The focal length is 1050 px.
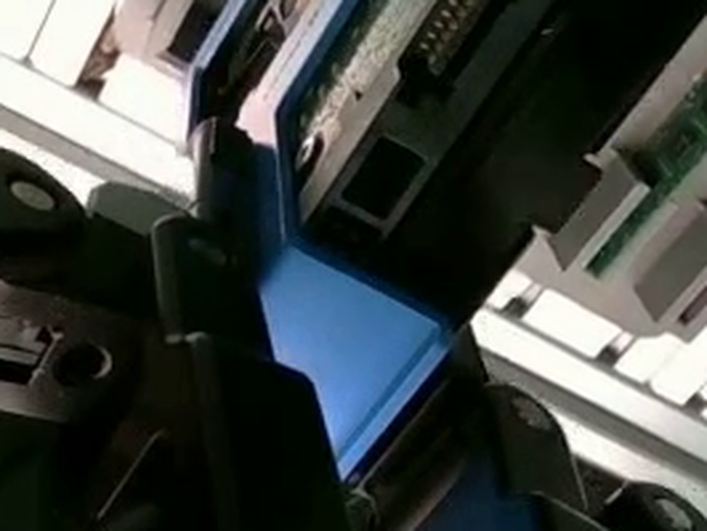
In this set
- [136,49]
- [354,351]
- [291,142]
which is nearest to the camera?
[354,351]

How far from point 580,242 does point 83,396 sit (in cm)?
23.6

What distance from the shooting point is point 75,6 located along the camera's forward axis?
30.5cm

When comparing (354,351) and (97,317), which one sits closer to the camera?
(97,317)

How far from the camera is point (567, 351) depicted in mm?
375

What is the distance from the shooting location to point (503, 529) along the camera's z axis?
4.22 inches

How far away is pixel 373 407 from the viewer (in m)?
0.134

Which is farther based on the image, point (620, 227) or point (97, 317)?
point (620, 227)

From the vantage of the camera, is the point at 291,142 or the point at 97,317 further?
the point at 291,142

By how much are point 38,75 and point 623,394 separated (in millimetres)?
229

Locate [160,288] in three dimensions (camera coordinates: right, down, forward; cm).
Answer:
(-2.0, 0.2, 10.8)

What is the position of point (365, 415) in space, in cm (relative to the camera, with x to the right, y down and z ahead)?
(0.1, 1.9, 13.4)

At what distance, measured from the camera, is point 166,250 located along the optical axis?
11.2cm

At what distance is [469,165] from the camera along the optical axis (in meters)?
0.126

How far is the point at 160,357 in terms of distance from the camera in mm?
99

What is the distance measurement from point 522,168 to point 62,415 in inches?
2.34

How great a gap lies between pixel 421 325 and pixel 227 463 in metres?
0.051

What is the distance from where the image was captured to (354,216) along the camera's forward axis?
129 mm

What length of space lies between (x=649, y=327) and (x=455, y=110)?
0.253m

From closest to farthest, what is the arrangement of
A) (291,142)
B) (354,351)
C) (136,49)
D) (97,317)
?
(97,317)
(354,351)
(291,142)
(136,49)

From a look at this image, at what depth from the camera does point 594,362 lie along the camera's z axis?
0.379 m

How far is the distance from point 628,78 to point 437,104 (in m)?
0.021

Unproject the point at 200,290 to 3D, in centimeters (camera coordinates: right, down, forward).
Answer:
(-1.6, 0.3, 10.8)
